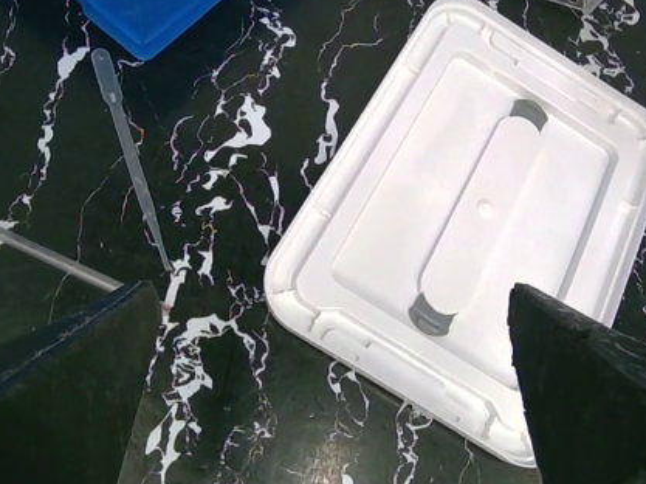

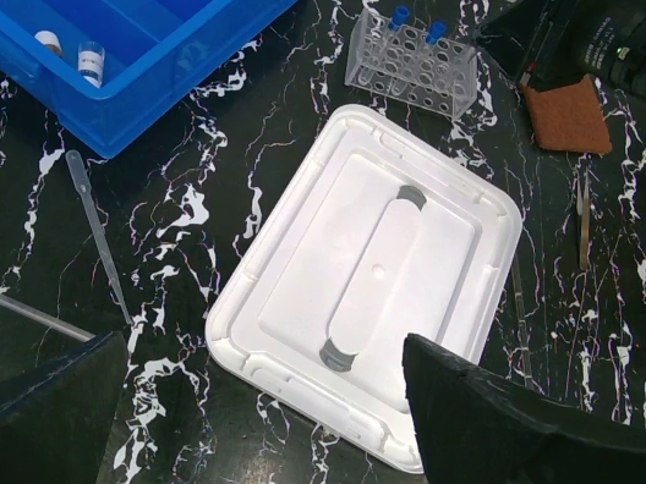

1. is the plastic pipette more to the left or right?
left
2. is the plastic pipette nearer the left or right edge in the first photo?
left
